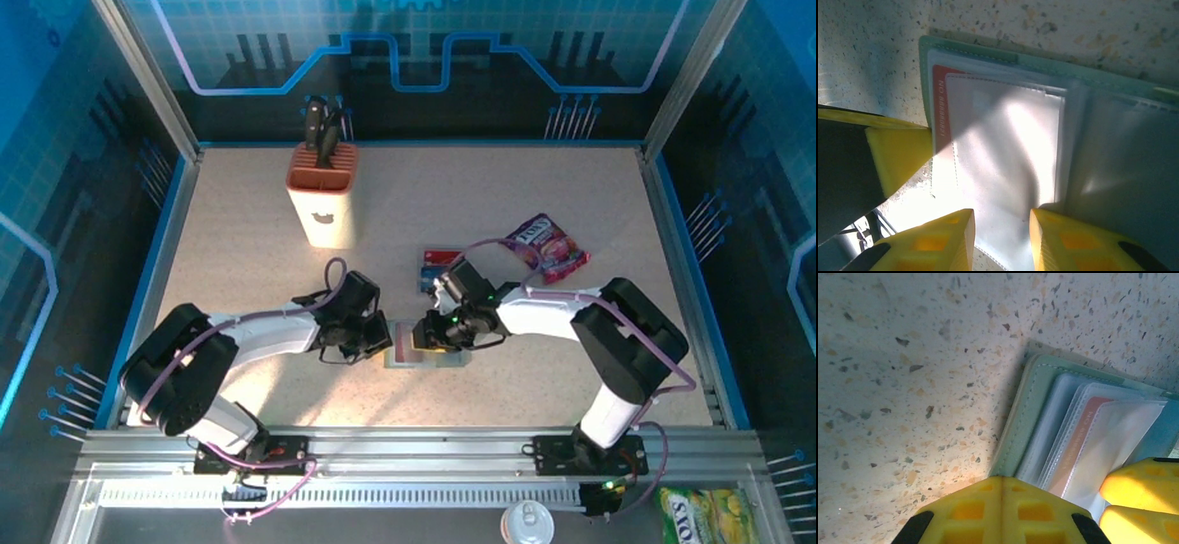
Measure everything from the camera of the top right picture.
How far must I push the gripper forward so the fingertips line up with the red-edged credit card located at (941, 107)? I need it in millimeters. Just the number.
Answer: 39
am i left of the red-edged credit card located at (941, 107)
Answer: no
